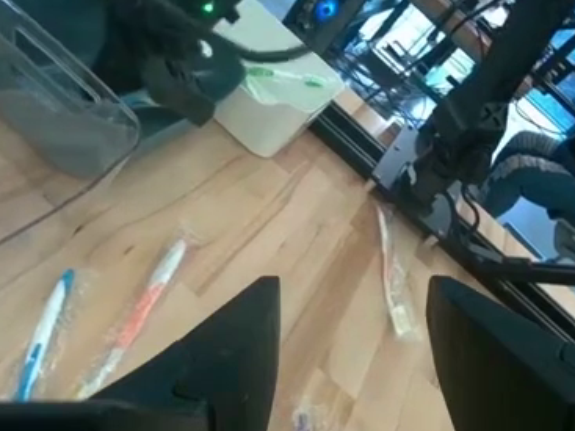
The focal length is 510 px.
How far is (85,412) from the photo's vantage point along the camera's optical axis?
0.04 metres

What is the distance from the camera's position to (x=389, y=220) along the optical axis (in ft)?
2.06

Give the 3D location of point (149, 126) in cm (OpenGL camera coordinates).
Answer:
(-13.0, 8.5, -48.8)

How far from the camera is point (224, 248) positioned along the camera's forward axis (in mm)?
453

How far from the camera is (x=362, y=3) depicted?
73.40 inches

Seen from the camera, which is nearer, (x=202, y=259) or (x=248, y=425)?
(x=248, y=425)

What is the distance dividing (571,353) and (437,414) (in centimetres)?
44.5

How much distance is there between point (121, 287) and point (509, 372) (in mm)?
341

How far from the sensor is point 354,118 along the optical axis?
29.35 inches

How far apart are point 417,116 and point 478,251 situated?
211.2 cm

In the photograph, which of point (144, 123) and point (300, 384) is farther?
point (144, 123)

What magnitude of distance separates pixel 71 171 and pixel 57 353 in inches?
5.73

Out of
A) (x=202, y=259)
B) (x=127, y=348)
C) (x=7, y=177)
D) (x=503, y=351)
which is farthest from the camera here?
(x=202, y=259)

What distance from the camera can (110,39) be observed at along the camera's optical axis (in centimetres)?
37.8

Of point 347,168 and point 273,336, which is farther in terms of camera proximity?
point 347,168

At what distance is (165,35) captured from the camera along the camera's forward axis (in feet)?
1.20

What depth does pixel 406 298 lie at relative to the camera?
1.797ft

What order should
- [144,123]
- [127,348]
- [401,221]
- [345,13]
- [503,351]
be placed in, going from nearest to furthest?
[503,351] < [127,348] < [144,123] < [401,221] < [345,13]

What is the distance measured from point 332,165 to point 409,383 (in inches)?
11.08

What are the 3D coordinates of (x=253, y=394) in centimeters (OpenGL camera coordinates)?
(-0.5, -2.6, -7.6)

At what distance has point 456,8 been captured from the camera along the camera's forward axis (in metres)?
1.73

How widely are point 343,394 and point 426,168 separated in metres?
0.32

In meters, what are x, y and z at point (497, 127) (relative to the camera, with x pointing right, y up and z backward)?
(0.239, 0.100, -0.561)
